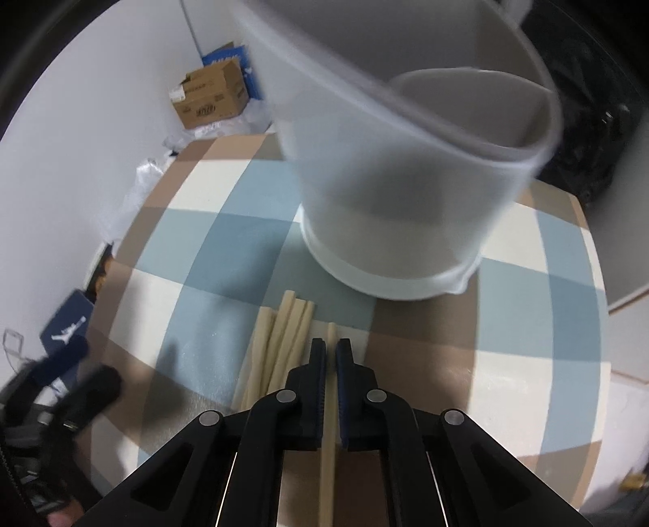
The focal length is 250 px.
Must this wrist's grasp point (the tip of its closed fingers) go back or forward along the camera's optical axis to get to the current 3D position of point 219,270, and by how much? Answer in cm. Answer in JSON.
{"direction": "forward", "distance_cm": 3.1}

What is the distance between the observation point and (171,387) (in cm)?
12.8

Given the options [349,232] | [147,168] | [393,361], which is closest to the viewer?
[349,232]

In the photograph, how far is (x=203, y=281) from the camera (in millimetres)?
158

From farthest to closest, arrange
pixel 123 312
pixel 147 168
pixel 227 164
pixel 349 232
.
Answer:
pixel 147 168
pixel 227 164
pixel 123 312
pixel 349 232

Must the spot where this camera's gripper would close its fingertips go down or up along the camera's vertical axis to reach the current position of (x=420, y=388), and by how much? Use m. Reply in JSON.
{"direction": "down", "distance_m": 0.021}

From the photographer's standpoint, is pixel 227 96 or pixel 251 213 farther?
pixel 227 96

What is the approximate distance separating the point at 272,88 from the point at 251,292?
12.1 cm

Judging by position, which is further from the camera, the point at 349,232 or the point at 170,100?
the point at 170,100

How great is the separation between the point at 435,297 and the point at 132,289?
0.751ft

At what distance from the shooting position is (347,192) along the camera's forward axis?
78mm

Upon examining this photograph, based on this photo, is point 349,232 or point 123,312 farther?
point 123,312

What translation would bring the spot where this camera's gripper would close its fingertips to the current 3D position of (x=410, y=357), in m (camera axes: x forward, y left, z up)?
(-0.001, -0.042, -0.005)

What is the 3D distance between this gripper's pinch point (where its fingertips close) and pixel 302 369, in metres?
0.04

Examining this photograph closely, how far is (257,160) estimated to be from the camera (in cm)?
20.4

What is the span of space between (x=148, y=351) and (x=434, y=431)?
7.08 inches

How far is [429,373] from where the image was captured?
0.12m

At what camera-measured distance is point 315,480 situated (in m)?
0.10

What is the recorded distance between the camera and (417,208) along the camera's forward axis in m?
0.07

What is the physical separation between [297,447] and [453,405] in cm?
9.4

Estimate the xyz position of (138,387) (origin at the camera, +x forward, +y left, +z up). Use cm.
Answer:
(12.7, 13.8, -7.6)

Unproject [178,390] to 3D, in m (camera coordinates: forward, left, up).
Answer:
(0.127, 0.098, -0.070)

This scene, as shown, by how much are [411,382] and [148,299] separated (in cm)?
19.2

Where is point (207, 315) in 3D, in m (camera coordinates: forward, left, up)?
(0.147, 0.081, -0.022)

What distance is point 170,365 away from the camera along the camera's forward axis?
13.4cm

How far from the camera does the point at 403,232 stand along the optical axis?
0.09 m
